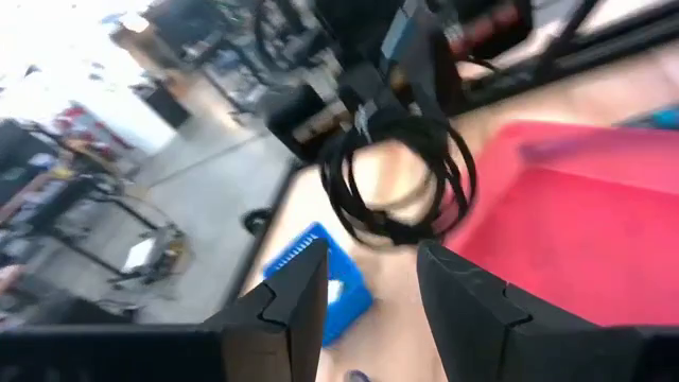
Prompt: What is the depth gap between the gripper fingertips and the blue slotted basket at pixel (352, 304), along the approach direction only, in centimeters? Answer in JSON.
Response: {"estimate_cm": 23.7}

